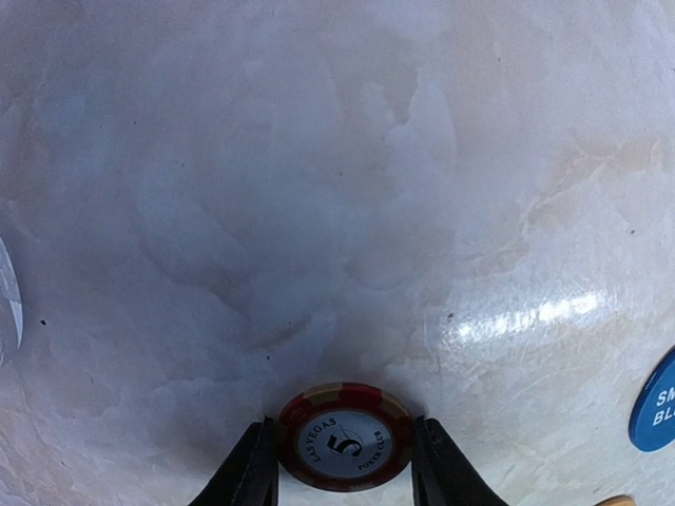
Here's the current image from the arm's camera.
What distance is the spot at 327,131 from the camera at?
7.9 cm

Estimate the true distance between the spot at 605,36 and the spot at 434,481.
12.1 cm

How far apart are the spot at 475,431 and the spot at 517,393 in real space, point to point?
1.7 cm

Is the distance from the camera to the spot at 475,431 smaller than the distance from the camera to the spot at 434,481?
no

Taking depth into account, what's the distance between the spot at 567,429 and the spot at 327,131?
11.5 cm

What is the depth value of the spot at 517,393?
9.3 cm

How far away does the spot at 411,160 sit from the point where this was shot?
8.0 cm

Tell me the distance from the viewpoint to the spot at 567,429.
9.6 cm

